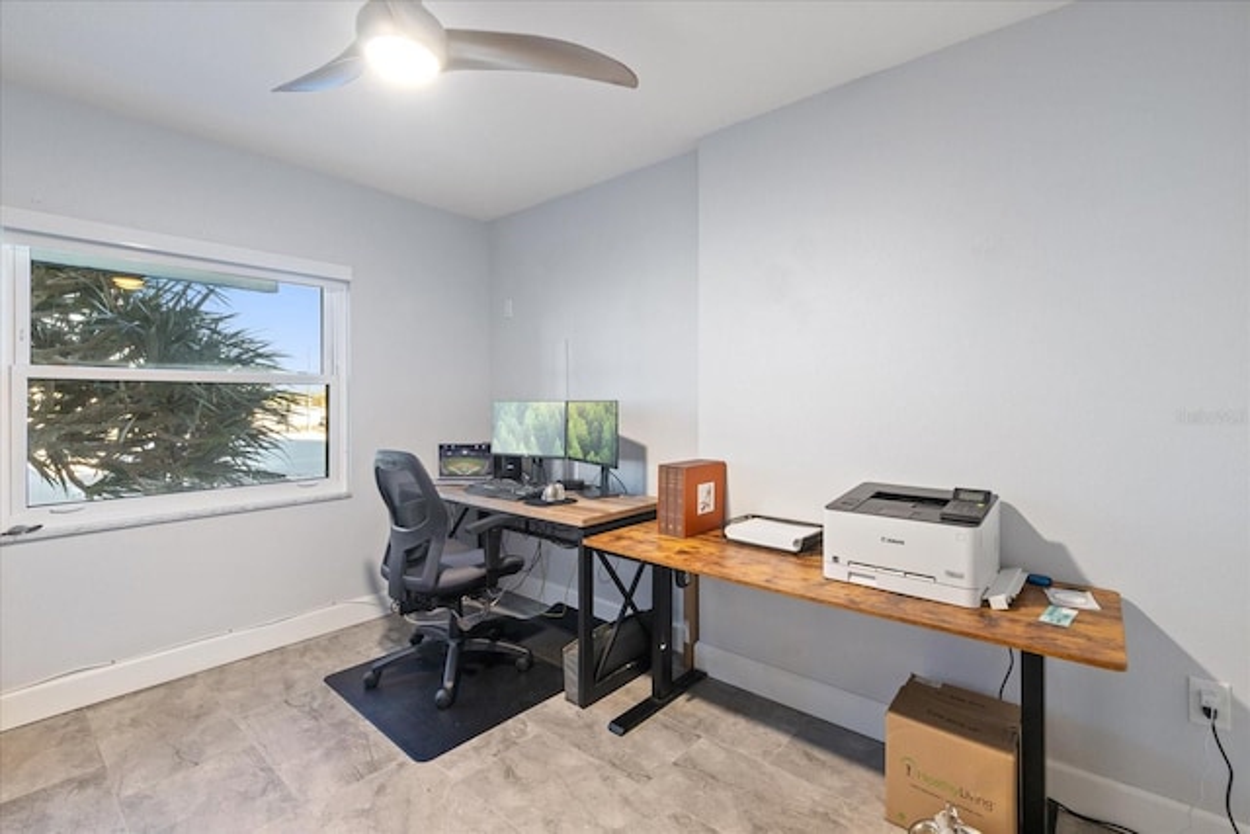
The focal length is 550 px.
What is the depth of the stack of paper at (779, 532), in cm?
209.0
